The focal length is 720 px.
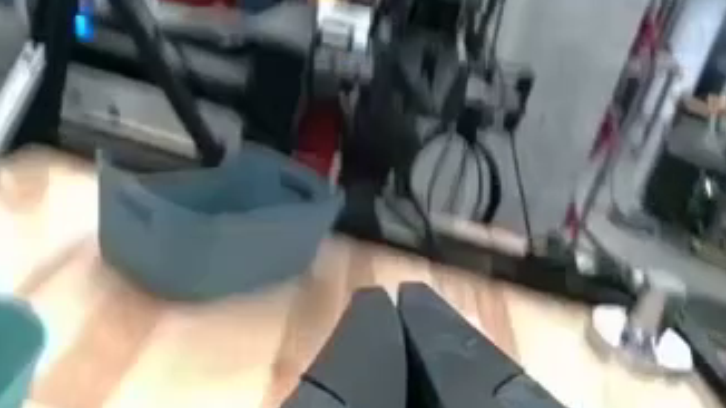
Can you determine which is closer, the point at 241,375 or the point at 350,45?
the point at 241,375

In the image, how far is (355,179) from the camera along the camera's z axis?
78.4cm

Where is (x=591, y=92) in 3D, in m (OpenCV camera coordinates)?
(0.744, -0.367, 2.423)

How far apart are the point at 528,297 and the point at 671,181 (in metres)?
4.645

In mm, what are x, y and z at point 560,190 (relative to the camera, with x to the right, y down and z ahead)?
(672, -47, 2535)

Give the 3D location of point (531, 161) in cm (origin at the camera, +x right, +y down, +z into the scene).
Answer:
(56.6, -14.5, 250.3)

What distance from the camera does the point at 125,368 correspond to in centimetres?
45.5

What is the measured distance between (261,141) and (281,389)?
2.380ft

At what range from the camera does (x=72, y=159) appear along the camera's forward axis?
2.516 ft

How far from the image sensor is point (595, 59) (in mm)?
2388

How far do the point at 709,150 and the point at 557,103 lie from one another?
9.722 feet

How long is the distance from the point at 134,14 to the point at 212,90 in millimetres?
407

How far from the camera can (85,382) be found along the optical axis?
0.430 metres

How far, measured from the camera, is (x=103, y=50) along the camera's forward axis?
1.081m

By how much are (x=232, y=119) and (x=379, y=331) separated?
1109 mm

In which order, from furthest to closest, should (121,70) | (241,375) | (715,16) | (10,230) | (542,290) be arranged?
(715,16) → (121,70) → (542,290) → (10,230) → (241,375)

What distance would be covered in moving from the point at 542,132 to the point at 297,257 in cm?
197.0

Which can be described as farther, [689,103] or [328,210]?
[689,103]

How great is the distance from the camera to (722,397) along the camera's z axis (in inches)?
27.06

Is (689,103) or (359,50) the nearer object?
(359,50)

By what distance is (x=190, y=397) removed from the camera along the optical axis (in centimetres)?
44.9

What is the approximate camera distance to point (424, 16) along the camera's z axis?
58.7 centimetres

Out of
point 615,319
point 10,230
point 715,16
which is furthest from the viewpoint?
point 715,16
